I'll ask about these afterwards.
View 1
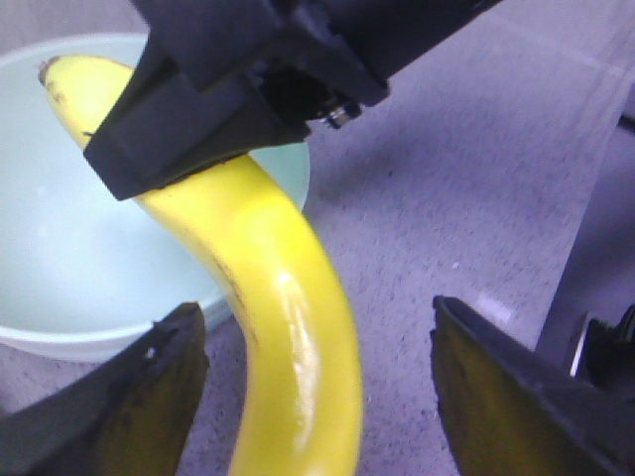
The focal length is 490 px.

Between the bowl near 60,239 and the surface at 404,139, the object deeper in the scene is the surface at 404,139.
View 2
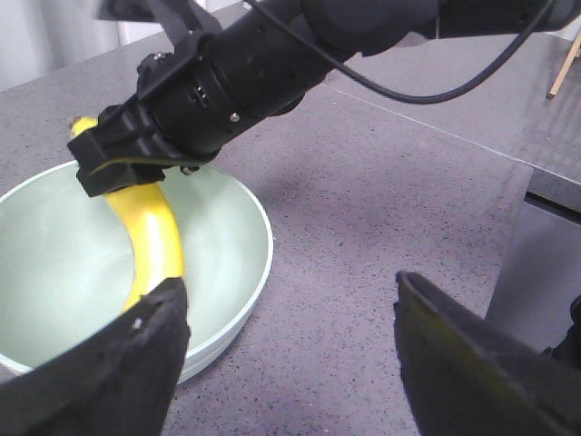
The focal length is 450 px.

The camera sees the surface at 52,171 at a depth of 34.7 centimetres.
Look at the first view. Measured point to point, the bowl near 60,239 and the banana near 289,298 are 20.6 centimetres apart.
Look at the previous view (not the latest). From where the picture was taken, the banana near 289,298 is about 14.9 centimetres away.
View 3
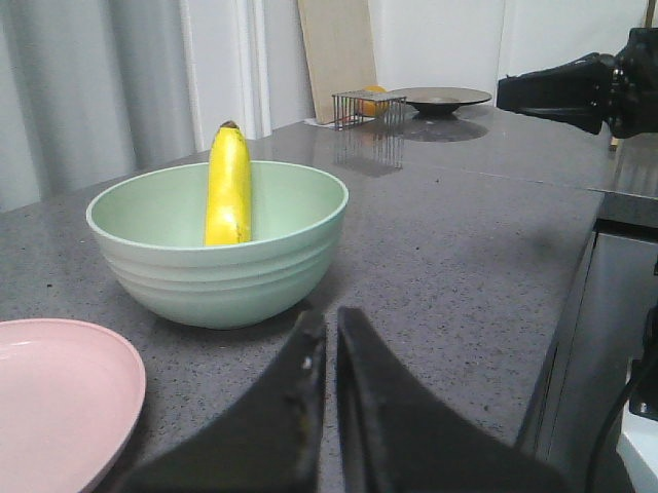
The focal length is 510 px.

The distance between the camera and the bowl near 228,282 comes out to 32.3 centimetres.
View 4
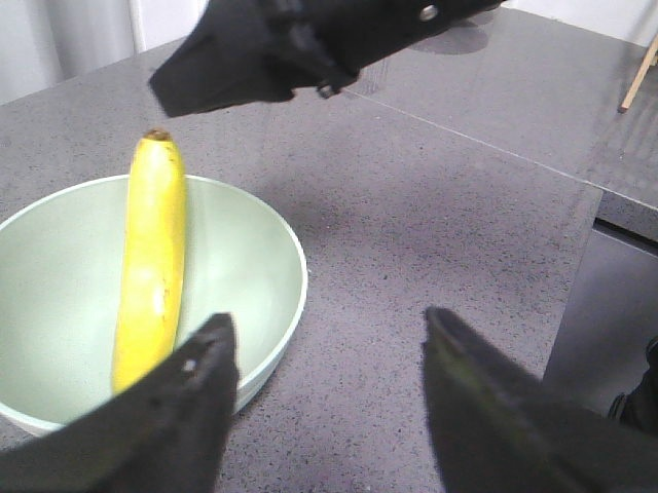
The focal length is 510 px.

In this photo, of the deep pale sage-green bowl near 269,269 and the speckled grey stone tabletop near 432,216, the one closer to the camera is the deep pale sage-green bowl.
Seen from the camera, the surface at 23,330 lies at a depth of 30.4 centimetres.
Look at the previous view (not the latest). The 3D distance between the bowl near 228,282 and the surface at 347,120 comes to 79.7 centimetres.
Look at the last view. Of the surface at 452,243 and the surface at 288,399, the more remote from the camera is the surface at 452,243.
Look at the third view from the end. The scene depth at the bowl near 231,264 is 36.8 centimetres.
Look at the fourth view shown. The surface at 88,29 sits 64.6 centimetres from the camera.
